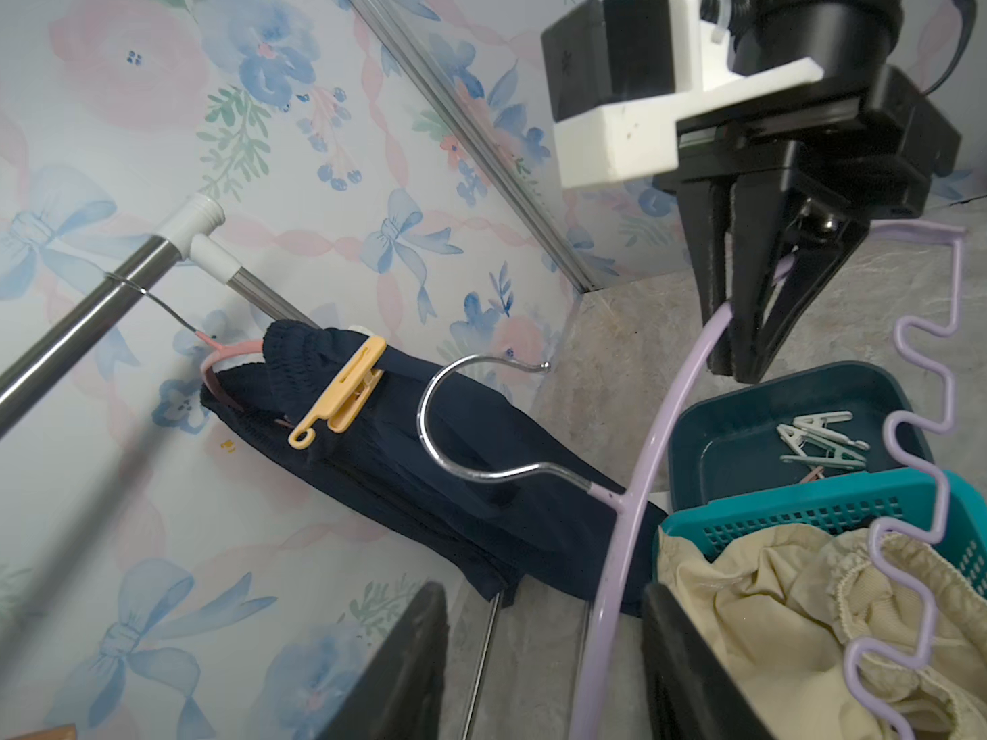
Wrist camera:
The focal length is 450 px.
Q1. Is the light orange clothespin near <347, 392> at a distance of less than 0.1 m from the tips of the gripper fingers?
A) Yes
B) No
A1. B) No

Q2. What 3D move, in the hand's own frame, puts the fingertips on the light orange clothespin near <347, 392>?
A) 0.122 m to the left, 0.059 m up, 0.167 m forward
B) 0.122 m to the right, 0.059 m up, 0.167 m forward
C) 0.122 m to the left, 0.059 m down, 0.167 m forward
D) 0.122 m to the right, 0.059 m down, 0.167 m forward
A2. C) 0.122 m to the left, 0.059 m down, 0.167 m forward

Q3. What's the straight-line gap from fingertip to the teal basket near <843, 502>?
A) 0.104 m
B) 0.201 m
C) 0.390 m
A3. C) 0.390 m

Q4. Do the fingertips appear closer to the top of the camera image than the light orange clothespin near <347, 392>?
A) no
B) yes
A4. A) no

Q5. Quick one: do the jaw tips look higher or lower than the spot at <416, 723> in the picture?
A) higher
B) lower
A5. A) higher

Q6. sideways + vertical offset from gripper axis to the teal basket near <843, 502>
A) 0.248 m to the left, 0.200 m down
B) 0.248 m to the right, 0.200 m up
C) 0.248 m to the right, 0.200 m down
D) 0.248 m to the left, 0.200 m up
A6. C) 0.248 m to the right, 0.200 m down

